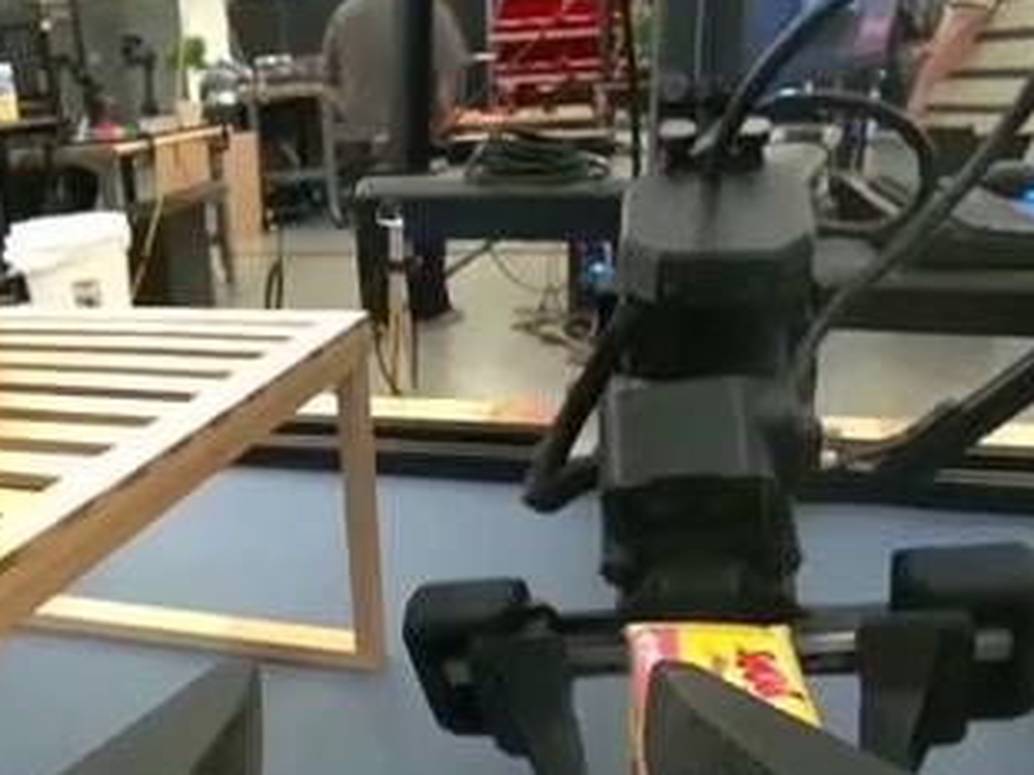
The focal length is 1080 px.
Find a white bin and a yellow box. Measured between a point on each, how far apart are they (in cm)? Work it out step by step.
White bin: at (64, 247), depth ≈ 392.6 cm
Yellow box: at (743, 653), depth ≈ 26.6 cm
Gap in the image plane ≈ 155.3 cm
Depth gap = 392.6 - 26.6 = 366.0 cm
Distance = sqrt(gap in the image plane^2 + depth gap^2) = sqrt(155.3^2 + 366.0^2) = 397.6 cm
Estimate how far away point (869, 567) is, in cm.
57.6
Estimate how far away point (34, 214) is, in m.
4.668
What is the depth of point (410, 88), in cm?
117.7
